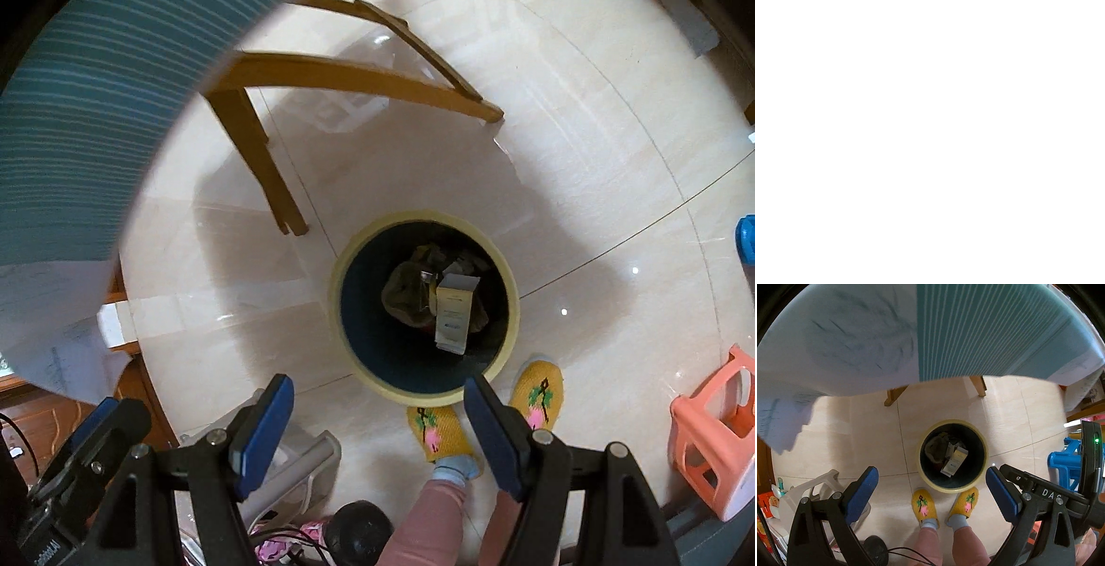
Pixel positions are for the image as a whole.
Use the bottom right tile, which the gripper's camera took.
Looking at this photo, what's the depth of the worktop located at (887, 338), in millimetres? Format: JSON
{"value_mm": 70}
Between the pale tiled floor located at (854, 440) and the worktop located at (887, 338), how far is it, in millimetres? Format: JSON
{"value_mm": 690}
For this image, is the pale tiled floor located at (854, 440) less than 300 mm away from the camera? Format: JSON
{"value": false}
